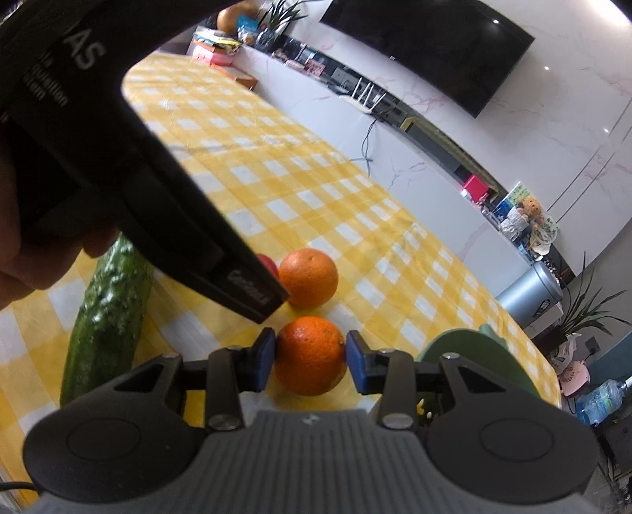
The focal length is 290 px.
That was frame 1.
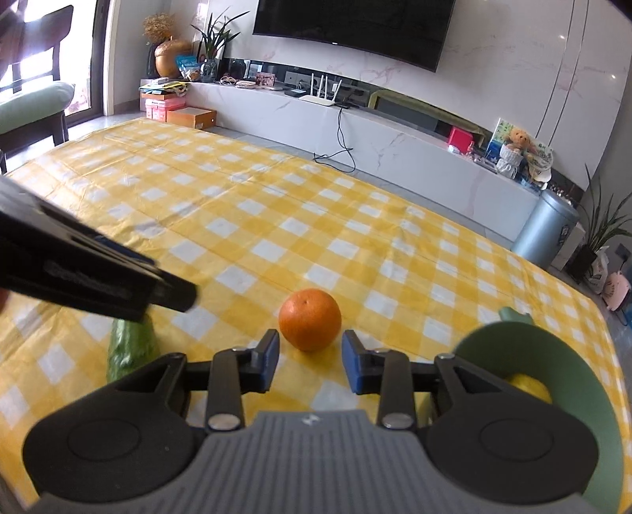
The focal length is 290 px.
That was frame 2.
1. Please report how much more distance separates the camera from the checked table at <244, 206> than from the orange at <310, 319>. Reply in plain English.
It's 15.8 cm farther away.
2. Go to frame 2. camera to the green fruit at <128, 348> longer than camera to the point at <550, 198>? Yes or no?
no
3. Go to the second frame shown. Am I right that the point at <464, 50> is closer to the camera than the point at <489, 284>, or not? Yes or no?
no
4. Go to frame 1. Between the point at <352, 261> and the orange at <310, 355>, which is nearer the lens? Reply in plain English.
The orange at <310, 355>, it seems.
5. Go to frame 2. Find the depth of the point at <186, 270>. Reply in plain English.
Approximately 26.1 cm.
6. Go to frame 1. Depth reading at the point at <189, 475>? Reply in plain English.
Approximately 3.8 cm.
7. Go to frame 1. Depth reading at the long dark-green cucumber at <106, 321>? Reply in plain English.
I'd say 11.4 cm.
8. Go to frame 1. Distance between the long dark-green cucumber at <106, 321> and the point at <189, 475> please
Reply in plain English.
Around 10.8 cm.
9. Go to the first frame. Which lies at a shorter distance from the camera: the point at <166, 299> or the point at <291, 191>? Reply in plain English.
It's the point at <166, 299>.
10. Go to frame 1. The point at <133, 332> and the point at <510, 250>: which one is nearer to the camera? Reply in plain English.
the point at <133, 332>
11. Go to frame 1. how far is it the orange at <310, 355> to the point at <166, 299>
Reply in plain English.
Roughly 10.9 cm in a straight line.
